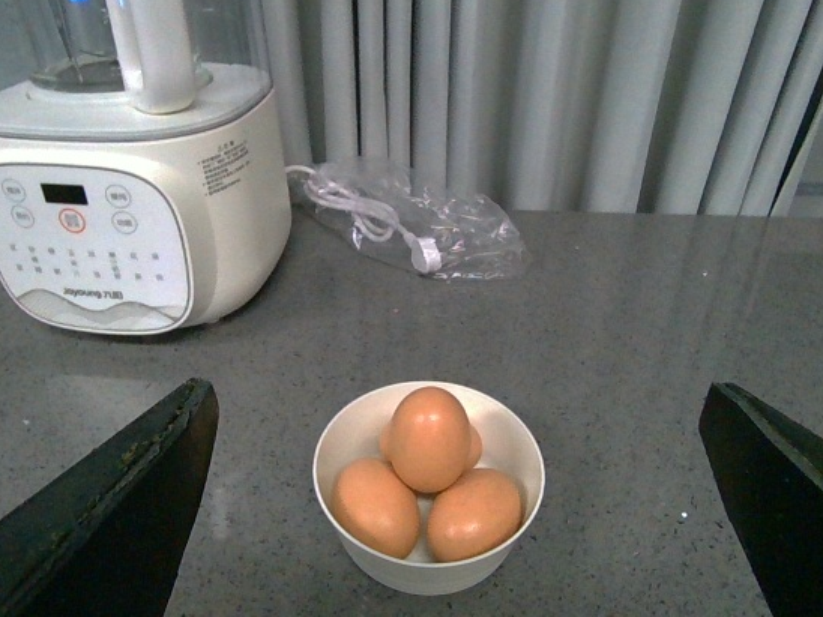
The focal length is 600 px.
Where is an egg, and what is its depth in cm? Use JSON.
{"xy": [430, 437], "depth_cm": 29.2}
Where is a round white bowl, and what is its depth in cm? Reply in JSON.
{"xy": [508, 428], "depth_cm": 33.6}
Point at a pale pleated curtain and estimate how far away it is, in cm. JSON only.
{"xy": [595, 47], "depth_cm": 61.2}
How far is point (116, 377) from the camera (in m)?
0.431
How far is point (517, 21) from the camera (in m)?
0.598
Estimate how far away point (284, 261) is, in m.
0.574
